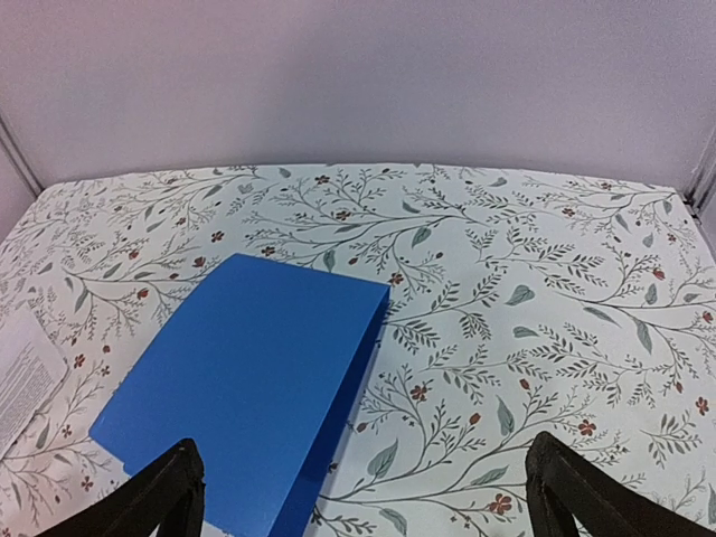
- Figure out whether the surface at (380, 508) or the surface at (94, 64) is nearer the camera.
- The surface at (380, 508).
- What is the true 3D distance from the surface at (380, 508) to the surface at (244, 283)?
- My estimate is 21.1 cm.
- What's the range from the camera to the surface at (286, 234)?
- About 40.9 cm.
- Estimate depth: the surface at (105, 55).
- Roughly 39.4 cm from the viewpoint.
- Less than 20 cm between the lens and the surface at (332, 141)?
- no
